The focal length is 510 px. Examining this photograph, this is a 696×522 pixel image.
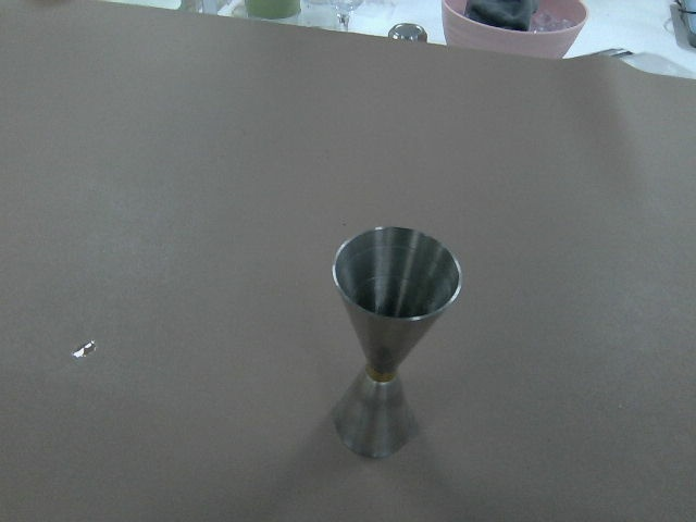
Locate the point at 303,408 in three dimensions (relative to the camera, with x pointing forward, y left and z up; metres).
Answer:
(0.273, 0.024, -0.078)

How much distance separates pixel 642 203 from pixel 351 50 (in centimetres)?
34.0

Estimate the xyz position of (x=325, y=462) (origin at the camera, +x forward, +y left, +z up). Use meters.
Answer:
(0.254, 0.011, -0.100)

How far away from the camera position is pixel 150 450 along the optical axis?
10.04 inches

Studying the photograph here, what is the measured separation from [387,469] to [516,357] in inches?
4.07

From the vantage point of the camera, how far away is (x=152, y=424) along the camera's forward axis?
264mm

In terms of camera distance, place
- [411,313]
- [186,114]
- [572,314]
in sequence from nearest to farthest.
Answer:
[411,313] → [572,314] → [186,114]

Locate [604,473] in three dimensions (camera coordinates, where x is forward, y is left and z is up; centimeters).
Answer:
(25.3, -12.8, -10.5)

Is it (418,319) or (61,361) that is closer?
(418,319)

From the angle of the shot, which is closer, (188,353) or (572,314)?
(188,353)

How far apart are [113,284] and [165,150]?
0.148m

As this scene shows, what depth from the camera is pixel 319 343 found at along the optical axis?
0.302 metres

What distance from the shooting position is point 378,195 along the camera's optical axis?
1.302ft

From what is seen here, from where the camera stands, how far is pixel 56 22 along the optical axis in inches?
23.30

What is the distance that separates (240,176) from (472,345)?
8.89 inches

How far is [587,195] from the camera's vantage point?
403mm

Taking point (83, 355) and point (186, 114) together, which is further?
point (186, 114)

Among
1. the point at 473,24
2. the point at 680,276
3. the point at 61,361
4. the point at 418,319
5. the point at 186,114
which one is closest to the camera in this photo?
the point at 418,319

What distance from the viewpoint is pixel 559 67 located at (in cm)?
54.6

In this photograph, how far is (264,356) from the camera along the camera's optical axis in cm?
29.5

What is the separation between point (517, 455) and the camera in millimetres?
259

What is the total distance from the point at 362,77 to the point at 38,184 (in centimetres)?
31.5

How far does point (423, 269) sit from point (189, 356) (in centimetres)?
15.9
